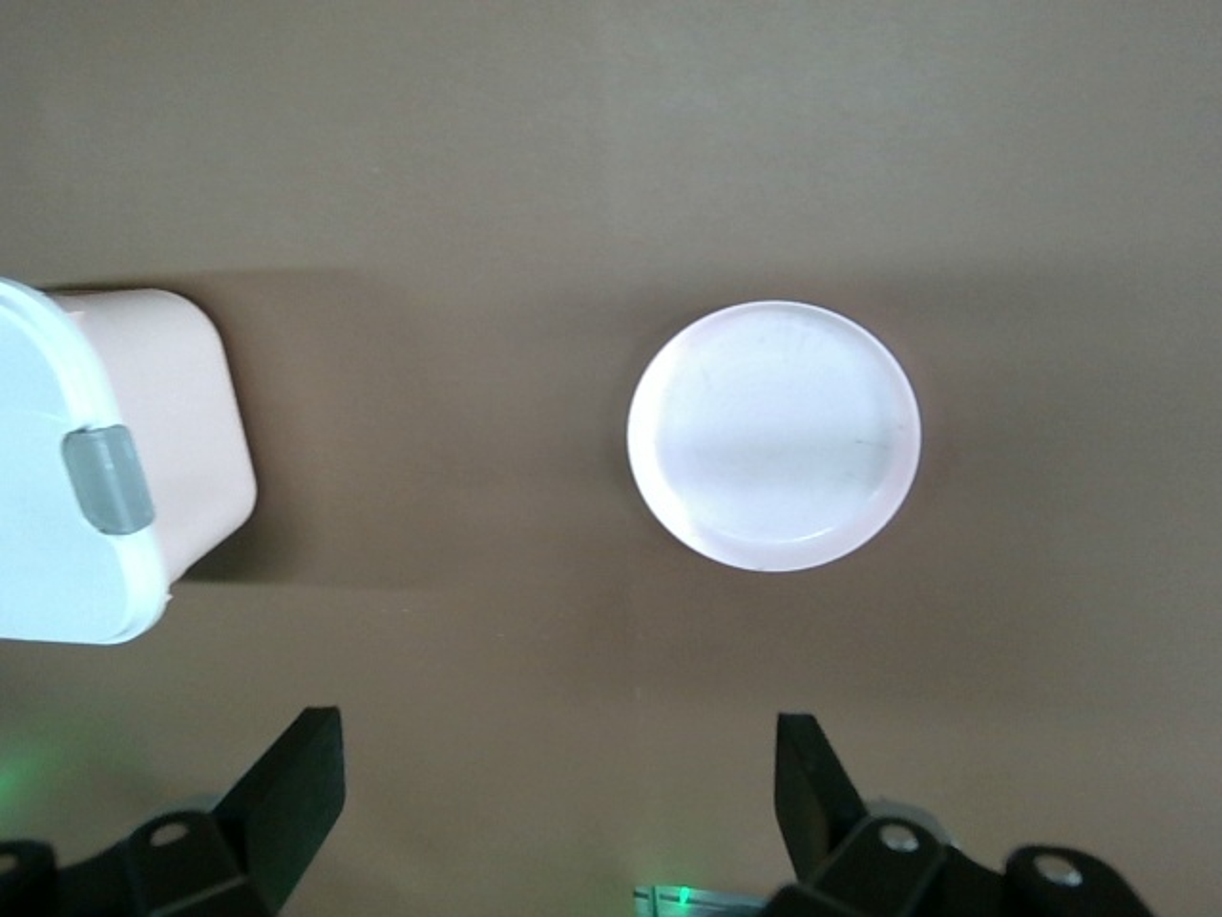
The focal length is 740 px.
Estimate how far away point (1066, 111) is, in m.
0.397
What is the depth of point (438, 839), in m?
0.698
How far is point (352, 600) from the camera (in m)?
0.619
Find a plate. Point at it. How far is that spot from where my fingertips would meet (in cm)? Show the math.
Where the fingertips would meet: pixel (567, 731), depth ≈ 16.4 cm
Plate: pixel (774, 419), depth ≈ 48.7 cm
Ahead = object depth − fingertip depth = 48.7 − 16.4 = 32.3 cm
Right of the fingertips ≈ 11.5 cm
Down from the fingertips ≈ -8.8 cm
Total distance = √(ahead² + right² + down²) = √(32.3² + 11.5² + (-8.8)²) = 35.4 cm
